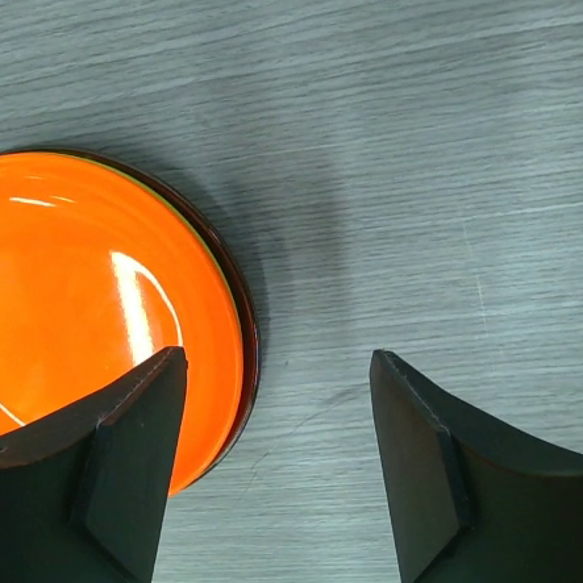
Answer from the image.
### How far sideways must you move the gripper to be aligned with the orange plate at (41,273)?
left by 3.8 inches

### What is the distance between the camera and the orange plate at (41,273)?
about 8.3 inches

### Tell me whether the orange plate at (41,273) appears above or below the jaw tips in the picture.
above

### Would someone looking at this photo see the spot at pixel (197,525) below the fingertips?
yes

